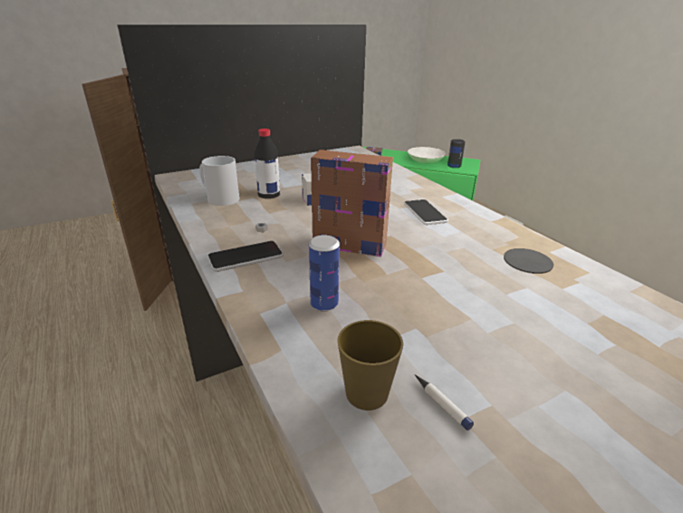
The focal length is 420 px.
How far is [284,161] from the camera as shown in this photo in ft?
4.981

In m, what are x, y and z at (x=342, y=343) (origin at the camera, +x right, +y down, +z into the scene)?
(0.002, 0.120, 0.582)

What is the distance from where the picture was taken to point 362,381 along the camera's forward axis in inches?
21.54

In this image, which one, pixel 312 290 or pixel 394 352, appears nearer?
pixel 394 352

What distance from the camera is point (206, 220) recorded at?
43.02 inches

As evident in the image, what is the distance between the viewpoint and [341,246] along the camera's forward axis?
3.151 feet

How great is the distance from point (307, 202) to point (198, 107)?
20.47 inches

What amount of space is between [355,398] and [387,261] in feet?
1.332

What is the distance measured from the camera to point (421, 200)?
1208 millimetres

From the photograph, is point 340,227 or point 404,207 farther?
point 404,207

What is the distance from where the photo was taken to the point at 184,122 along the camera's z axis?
4.432 ft

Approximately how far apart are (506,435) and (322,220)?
1.846ft

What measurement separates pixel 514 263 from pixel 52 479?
5.466ft

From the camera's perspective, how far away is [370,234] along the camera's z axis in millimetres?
925

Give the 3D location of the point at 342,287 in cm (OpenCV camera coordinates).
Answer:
(0.3, 6.2, 84.1)

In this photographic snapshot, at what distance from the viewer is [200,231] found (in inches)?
40.94

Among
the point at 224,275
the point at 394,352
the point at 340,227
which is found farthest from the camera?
the point at 340,227
